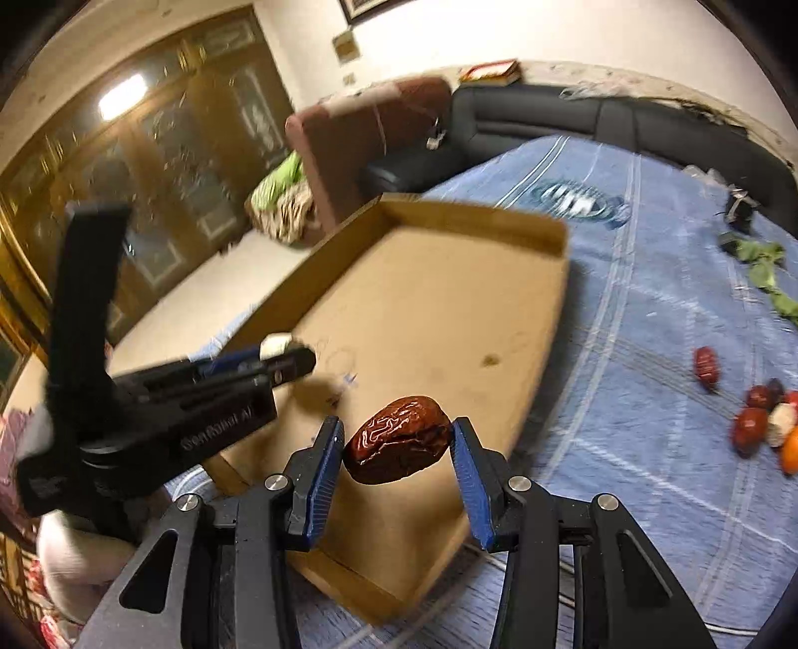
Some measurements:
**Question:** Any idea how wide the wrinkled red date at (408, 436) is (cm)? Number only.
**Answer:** 2.7

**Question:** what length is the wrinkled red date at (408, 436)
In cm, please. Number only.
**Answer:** 4.3

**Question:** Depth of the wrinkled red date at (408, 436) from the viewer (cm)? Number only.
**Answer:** 10.8

